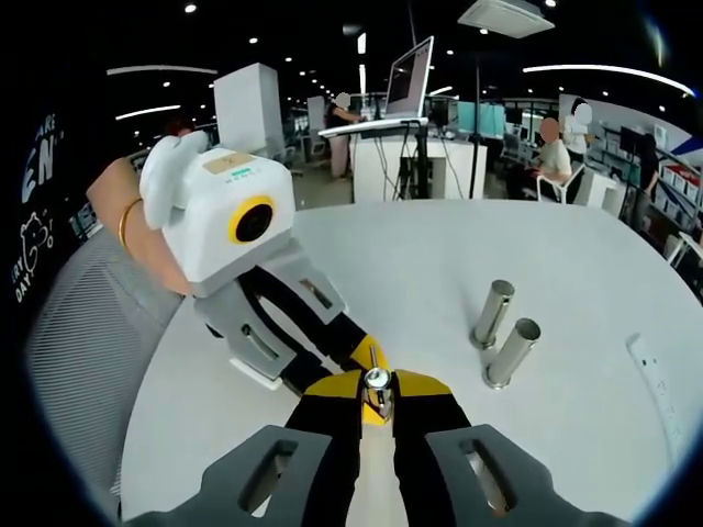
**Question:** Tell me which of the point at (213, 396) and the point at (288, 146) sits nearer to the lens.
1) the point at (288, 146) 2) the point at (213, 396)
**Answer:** 2

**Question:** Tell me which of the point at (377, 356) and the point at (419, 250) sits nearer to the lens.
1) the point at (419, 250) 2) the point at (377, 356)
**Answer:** 2

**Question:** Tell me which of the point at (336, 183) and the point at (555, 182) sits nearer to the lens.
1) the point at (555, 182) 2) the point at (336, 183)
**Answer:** 1

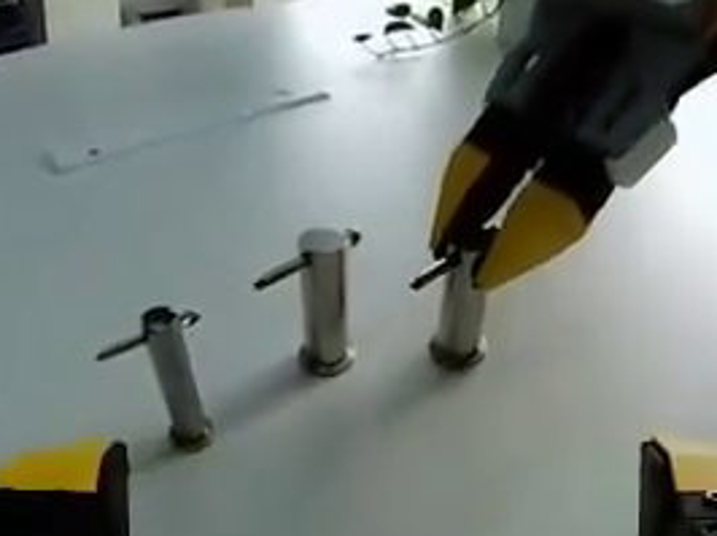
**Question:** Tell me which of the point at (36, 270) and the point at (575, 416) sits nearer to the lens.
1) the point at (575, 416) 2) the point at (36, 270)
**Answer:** 1

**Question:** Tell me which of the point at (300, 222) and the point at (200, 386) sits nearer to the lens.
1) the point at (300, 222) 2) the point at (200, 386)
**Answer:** 2

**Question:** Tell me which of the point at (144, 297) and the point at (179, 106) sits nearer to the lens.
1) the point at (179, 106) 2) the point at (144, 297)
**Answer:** 2

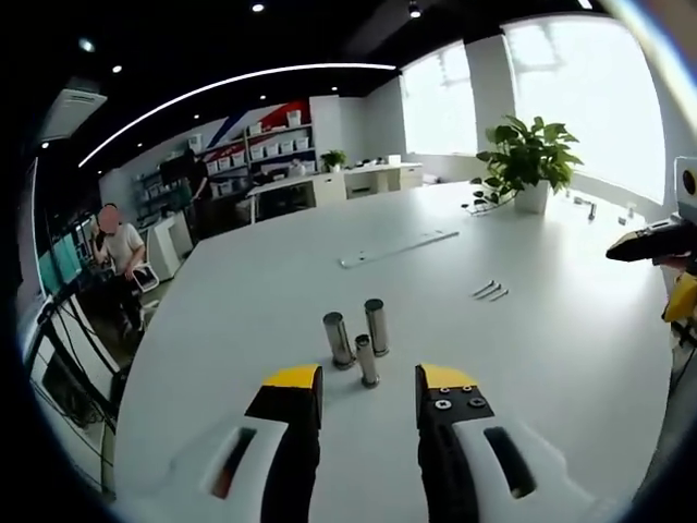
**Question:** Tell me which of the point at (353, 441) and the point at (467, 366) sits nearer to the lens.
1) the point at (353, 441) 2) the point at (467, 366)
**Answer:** 1

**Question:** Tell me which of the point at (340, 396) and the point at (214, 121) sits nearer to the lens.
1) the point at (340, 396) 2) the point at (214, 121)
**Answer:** 1

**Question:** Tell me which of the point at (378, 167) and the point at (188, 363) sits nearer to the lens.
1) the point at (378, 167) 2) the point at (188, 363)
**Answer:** 2

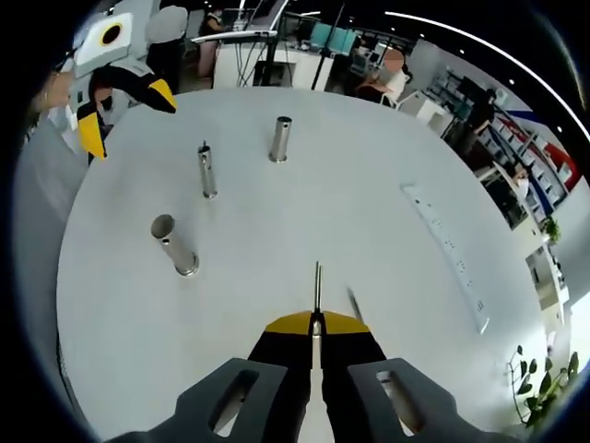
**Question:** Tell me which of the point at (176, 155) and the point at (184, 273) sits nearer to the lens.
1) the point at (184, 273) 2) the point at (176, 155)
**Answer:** 1

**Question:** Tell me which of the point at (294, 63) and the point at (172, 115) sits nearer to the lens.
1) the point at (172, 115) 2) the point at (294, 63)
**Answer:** 1

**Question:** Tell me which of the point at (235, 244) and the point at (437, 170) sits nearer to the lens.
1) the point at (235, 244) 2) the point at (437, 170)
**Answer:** 1

